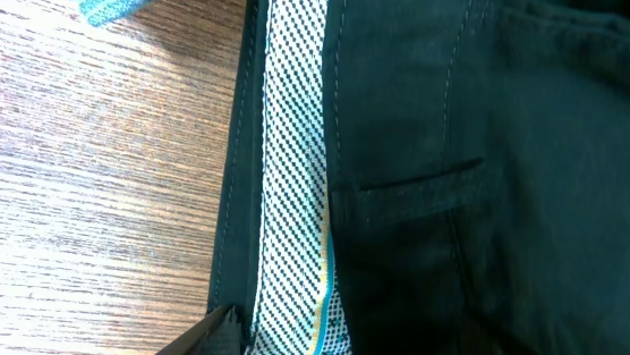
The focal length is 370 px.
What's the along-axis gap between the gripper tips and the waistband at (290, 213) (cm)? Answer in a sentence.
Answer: Moving straight along its axis, the tool tip reaches the level of the waistband at (290, 213) after 1.2 cm.
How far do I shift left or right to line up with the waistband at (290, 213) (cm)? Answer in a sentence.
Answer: Seen from the wrist camera, the waistband at (290, 213) is offset from the fingertips by 1.5 cm to the left.
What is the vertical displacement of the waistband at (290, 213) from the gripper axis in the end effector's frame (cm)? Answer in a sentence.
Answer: Aligning the fingers with the waistband at (290, 213), as seen in the wrist camera, takes a vertical move of 2.6 cm up.
